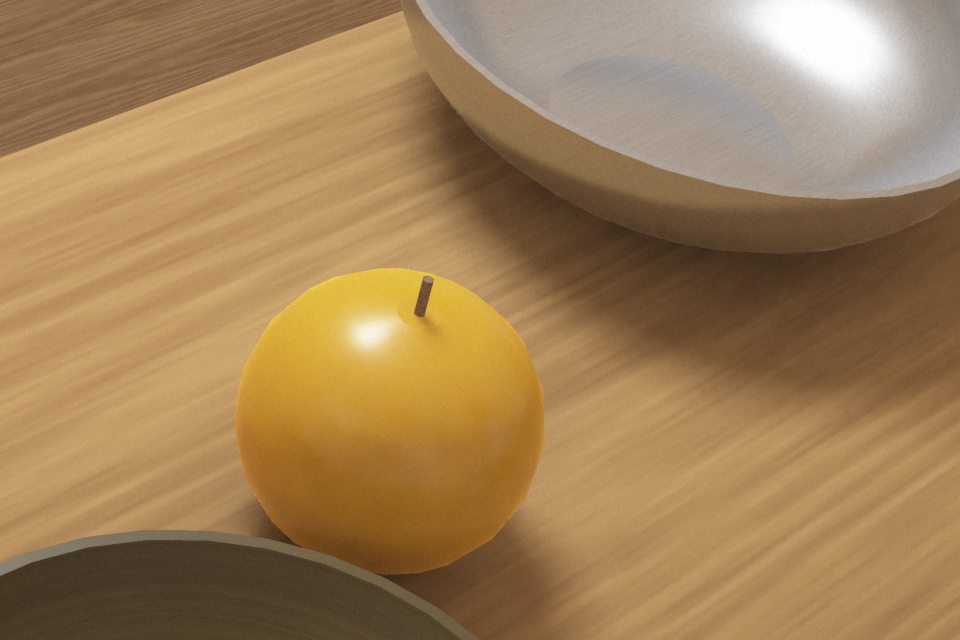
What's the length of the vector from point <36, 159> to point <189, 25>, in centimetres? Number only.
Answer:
159.7
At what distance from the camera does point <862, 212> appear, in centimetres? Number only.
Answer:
62.0
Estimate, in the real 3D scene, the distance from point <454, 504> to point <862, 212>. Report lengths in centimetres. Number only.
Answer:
17.1
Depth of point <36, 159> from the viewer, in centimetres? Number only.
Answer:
63.6
